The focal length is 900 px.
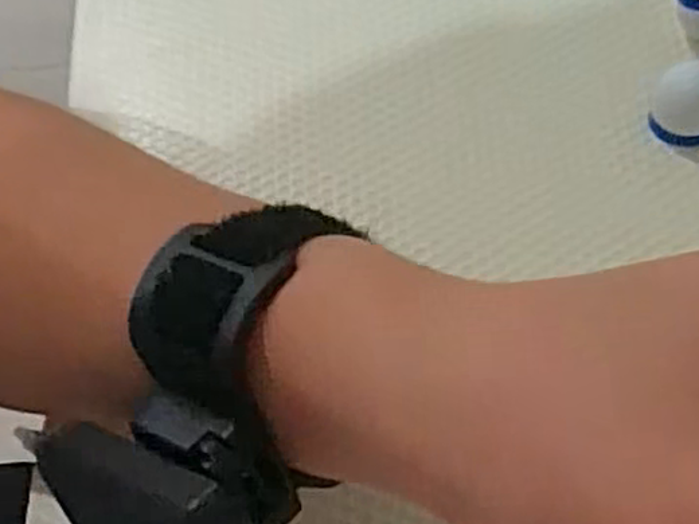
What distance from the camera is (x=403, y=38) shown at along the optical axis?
5.171 feet

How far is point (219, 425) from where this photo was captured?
0.697ft

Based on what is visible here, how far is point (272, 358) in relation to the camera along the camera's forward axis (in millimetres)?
201

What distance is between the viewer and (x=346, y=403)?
0.632 feet

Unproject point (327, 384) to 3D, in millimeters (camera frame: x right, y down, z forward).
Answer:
(-5, 27, 194)

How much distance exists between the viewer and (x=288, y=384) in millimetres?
199

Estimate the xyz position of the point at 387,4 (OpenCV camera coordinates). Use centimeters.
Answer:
(6.9, -40.9, 153.3)

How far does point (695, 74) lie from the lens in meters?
0.337

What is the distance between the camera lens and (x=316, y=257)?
0.692ft

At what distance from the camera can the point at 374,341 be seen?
194 mm

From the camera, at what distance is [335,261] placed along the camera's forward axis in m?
0.208
